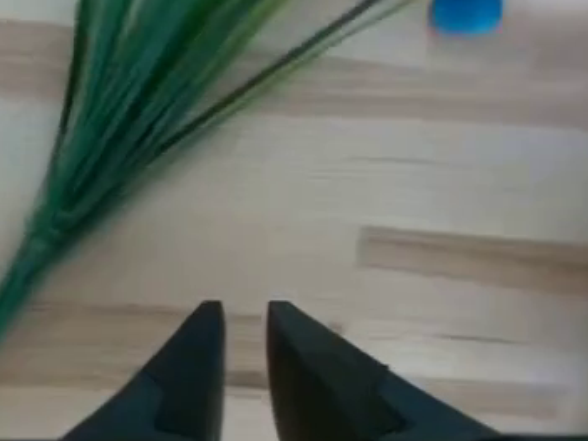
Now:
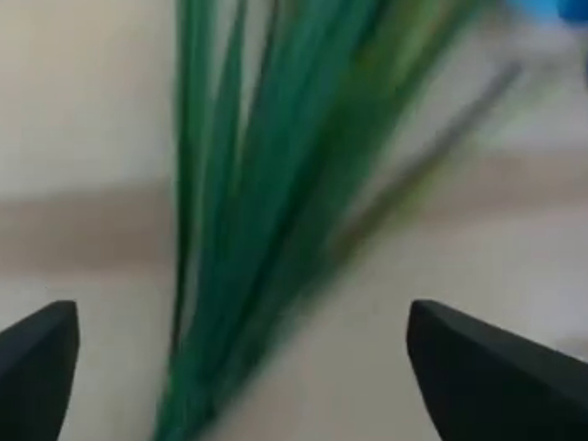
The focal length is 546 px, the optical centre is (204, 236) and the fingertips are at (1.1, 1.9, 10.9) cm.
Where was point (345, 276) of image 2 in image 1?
[204, 146]
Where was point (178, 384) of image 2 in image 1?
[48, 208]
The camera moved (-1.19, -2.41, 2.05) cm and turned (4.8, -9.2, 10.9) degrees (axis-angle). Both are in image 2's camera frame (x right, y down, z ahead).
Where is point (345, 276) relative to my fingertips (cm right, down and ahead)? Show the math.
In image 1: (204, 146)
Lens distortion: small
Without the rotation = (204, 146) rotated by (-4.8, 9.2, -10.9) degrees = (279, 185)
Shift in y = 185 − 276 = -91 px
Pixels from centre = 185 − 236 = -51 px
Depth = (focal length × move down − pixels from centre × move ahead) / shift = (546 × (-2.41) − (-51) × 2.05) / (-91) = (-1315.86 − (-104.55)) / (-91) = -1211.31 / (-91) = 13.3 cm
Right of the camera = (x − centre x) × depth / focal length = (345 − 204) × 13.3 / 546 = 3.4 cm
Down from the camera = (y − centre y) × depth / focal length = (276 − 236) × 13.3 / 546 = 1.0 cm
From the fingertips = (right, down, depth) − fingertips = (3.4, 1.0, 13.3) − (1.1, 1.9, 10.9) = (2.3, -0.9, 2.4) cm
Is that point where the fingertips would close? no
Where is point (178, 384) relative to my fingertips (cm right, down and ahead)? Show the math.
In image 1: (48, 208)
Lens distortion: small
Without the rotation = (48, 208) rotated by (-4.8, 9.2, -10.9) degrees = (141, 275)
Shift in y = 275 − 384 = -109 px
Pixels from centre = 275 − 236 = 39 px
Depth = (focal length × move down − pixels from centre × move ahead) / shift = (546 × (-2.41) − 39 × 2.05) / (-109) = (-1315.86 − 79.95) / (-109) = -1395.81 / (-109) = 12.8 cm
Right of the camera = (x − centre x) × depth / focal length = (178 − 204) × 12.8 / 546 = -0.6 cm
Down from the camera = (y − centre y) × depth / focal length = (384 − 236) × 12.8 / 546 = 3.5 cm
From the fingertips = (right, down, depth) − fingertips = (-0.6, 3.5, 12.8) − (1.1, 1.9, 10.9) = (-1.7, 1.6, 1.9) cm
Is that point where the fingertips would close? no
